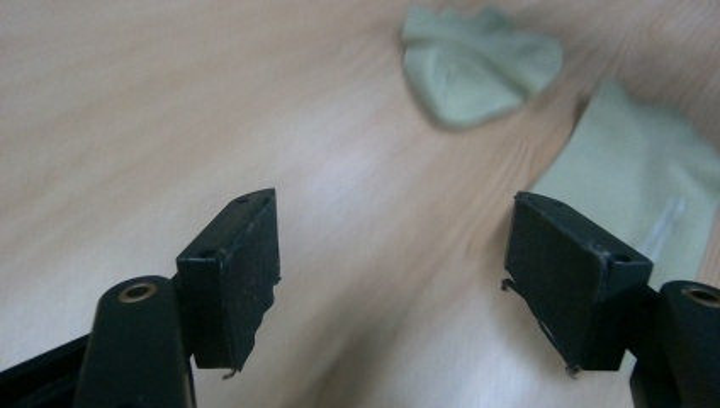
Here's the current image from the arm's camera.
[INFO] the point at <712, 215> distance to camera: 17.5cm.
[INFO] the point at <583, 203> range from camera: 18.4cm.
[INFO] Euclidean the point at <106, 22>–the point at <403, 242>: 19.8cm.
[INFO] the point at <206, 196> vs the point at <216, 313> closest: The point at <216, 313>.
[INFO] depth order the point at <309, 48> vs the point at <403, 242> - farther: The point at <309, 48>.
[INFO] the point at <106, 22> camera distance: 19.8cm.
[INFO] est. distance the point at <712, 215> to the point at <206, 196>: 23.4cm.
